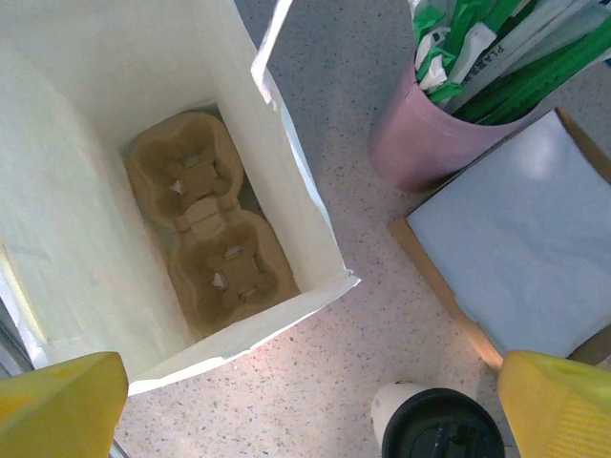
Operator: Shifting the black lid which way, left or right in the camera view, would widen the horizontal gap between it and the brown pulp cup carrier?
Robot: Right.
Operator: Splitting the image with a vertical line between the black lid and the brown pulp cup carrier, is the black lid in the right or left part?
Robot: Right.
Operator: Suppose a depth sensor read the brown pulp cup carrier as exactly as far away as the black lid, and the reading for the black lid was accurate. Was the reading for the brown pulp cup carrier too high or too low?
Robot: Too low.
Operator: A helper must lay a rope straight from the camera to one object. Which requires the shortest rope, the brown pulp cup carrier or the black lid?
Robot: The black lid.
Operator: If pixel rows were numbered from the bottom of the photo upward, which of the black lid or the brown pulp cup carrier would sit on a higher-numbered row?
Robot: The brown pulp cup carrier.
Operator: After rotating the image 180 degrees, would the brown pulp cup carrier be shown higher than the black lid?
Robot: No.
